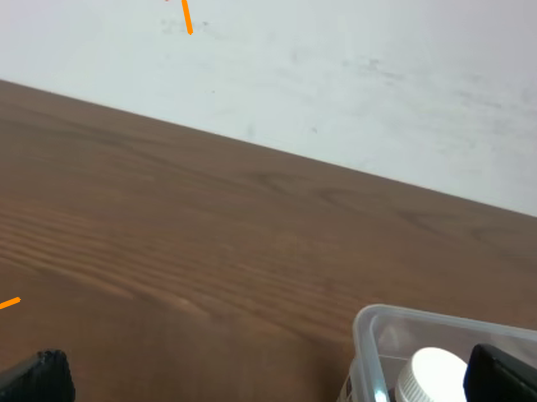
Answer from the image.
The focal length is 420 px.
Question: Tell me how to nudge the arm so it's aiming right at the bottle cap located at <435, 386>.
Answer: Right: 7.0 centimeters / down: 5.8 centimeters.

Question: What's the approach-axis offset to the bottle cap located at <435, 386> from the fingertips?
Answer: Roughly 4.7 centimeters.

